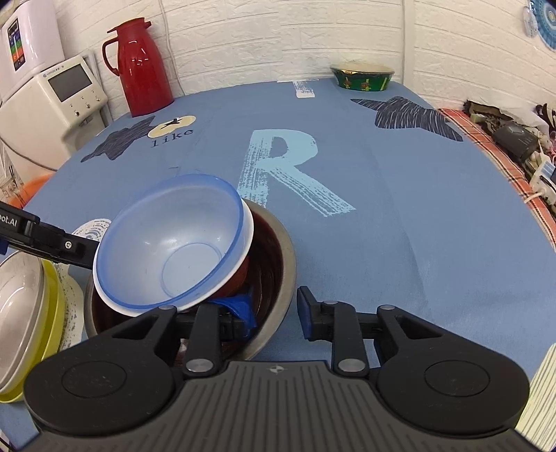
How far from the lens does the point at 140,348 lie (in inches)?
2.28

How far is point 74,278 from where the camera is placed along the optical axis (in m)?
0.21

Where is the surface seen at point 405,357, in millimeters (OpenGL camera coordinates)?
(33, -33, -55)

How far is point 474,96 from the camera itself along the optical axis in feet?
1.97

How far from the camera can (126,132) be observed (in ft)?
1.72

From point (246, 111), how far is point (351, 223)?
360 millimetres

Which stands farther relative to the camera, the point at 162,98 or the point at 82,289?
the point at 162,98

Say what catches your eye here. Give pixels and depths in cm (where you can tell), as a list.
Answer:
- white appliance (59, 94)
- yellow plate (55, 313)
- translucent blue bowl (174, 243): 16.5 cm
- red thermos (139, 66): 53.8 cm
- green patterned bowl (363, 78): 50.2 cm
- blue tablecloth (382, 195): 24.9 cm

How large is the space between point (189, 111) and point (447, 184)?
54.7cm

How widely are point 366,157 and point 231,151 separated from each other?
183 millimetres

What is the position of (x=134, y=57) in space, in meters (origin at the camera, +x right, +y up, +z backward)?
(-0.392, 0.465, -0.518)

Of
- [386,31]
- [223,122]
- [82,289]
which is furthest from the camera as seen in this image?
[386,31]

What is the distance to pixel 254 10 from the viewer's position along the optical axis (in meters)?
0.52

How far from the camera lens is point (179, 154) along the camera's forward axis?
37.1 centimetres

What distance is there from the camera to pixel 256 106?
0.49 m

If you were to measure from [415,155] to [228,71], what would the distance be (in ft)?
1.96

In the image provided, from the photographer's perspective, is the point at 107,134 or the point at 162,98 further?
the point at 162,98

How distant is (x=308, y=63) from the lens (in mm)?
625
